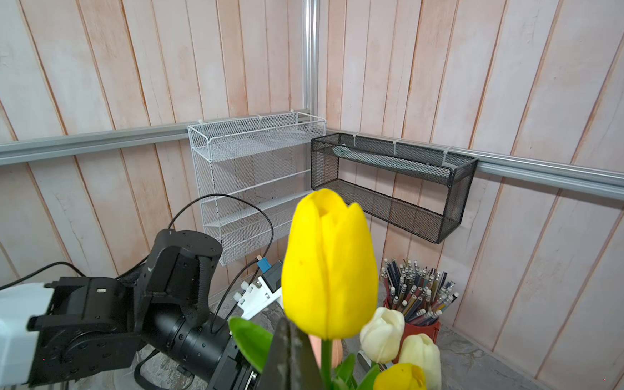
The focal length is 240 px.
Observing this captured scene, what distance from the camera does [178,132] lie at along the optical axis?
510 millimetres

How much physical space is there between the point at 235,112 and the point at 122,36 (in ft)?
0.868

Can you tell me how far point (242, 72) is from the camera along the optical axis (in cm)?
61.1

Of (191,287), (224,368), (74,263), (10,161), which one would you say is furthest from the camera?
(74,263)

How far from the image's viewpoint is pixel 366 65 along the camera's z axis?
611 mm

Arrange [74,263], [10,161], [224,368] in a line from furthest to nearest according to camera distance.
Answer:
[74,263] → [10,161] → [224,368]

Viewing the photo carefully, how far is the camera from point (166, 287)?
0.794ft

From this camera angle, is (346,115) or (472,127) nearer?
(472,127)

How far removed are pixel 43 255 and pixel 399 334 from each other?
2.124 feet

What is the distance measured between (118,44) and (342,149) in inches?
19.67

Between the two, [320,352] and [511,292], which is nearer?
[320,352]

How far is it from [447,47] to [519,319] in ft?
1.723

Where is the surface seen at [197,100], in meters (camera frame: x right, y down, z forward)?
(-0.281, -0.214, 0.557)

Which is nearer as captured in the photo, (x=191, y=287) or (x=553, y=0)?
(x=191, y=287)

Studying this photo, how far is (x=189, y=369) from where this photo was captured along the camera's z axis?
247mm

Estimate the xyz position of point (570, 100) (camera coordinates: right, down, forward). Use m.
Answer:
(0.393, -0.135, 0.402)

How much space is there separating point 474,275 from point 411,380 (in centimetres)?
47.9

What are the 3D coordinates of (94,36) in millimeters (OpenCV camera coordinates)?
(-404, -276, 408)

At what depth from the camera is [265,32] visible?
620 mm

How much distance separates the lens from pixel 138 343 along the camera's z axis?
215 millimetres

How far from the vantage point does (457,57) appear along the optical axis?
0.480 meters

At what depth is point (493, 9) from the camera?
42.6cm

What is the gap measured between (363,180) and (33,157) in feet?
2.345
